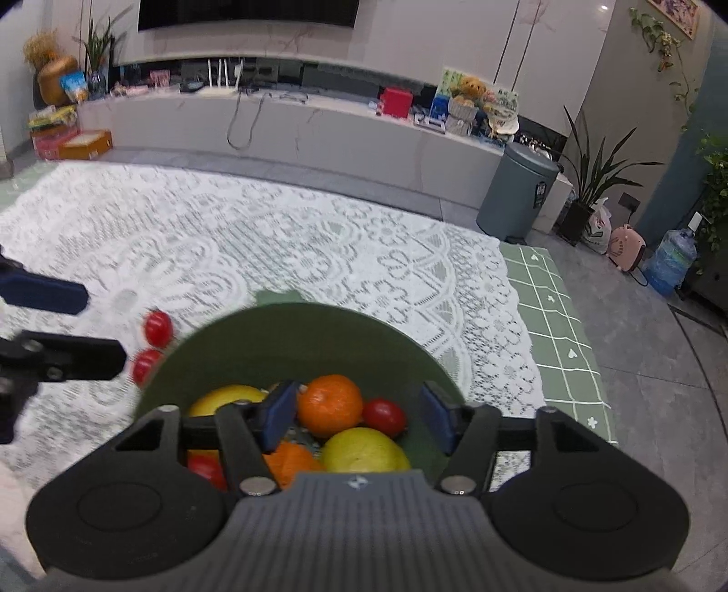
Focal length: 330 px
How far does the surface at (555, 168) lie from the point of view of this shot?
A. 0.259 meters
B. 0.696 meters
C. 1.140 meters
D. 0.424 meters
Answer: C. 1.140 meters
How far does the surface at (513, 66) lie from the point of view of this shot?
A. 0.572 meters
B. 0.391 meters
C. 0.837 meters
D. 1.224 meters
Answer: D. 1.224 meters
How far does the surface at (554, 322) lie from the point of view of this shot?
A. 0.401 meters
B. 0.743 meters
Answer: A. 0.401 meters
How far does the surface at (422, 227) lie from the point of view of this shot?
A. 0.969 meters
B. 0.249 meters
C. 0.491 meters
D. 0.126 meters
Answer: C. 0.491 meters
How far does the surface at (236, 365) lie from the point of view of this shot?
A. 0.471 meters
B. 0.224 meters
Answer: B. 0.224 meters
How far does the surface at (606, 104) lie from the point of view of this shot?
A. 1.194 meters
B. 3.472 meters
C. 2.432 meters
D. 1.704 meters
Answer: A. 1.194 meters
